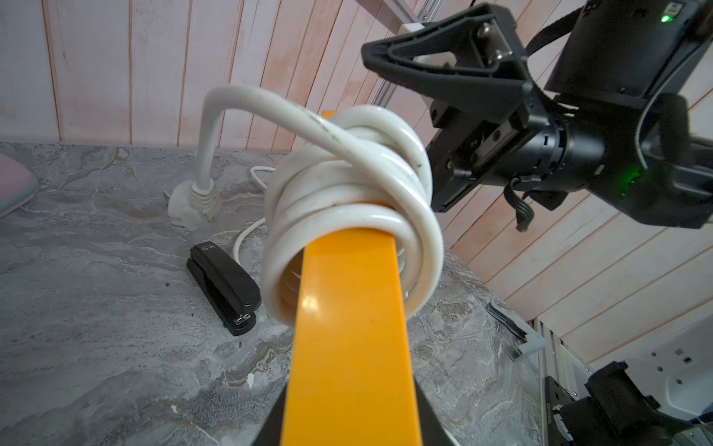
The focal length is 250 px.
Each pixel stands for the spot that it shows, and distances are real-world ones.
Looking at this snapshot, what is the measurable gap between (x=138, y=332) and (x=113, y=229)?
4.91 inches

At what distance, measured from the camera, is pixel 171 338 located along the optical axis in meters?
0.234

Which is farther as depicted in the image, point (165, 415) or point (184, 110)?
point (184, 110)

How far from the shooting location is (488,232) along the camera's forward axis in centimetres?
70.6

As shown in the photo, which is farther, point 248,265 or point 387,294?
point 248,265

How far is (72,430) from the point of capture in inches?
6.68

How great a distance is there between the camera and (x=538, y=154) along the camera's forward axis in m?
0.154

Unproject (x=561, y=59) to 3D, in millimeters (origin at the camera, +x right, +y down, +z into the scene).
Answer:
(143, -107, 169)

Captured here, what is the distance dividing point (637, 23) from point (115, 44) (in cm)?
50.0

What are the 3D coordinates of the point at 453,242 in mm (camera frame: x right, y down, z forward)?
(316, 42, 761)

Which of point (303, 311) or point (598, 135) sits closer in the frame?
point (303, 311)

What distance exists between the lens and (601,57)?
150mm

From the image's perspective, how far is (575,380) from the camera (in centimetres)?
54.1

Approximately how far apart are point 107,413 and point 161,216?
20.4cm

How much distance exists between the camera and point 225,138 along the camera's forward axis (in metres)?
0.507

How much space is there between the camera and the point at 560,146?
0.159 meters

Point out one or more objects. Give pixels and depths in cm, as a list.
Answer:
- black stapler (224, 277): 25.8 cm

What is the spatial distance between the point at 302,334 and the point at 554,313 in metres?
0.826
